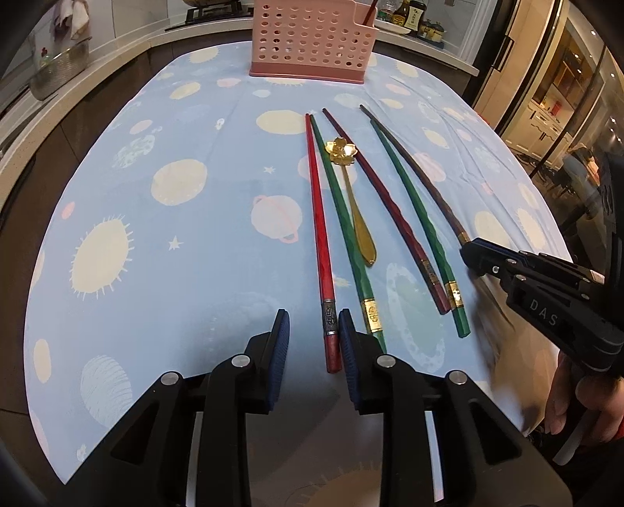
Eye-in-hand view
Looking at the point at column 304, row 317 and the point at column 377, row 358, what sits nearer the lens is the point at column 377, row 358.
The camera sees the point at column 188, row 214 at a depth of 15.0 cm.
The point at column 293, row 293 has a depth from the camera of 13.5 cm.
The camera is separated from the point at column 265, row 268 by 13.9 cm.
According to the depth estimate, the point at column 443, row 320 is 13.7 cm from the camera.
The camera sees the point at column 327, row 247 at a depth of 15.1 cm.
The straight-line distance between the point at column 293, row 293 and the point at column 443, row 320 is 9.9 cm.
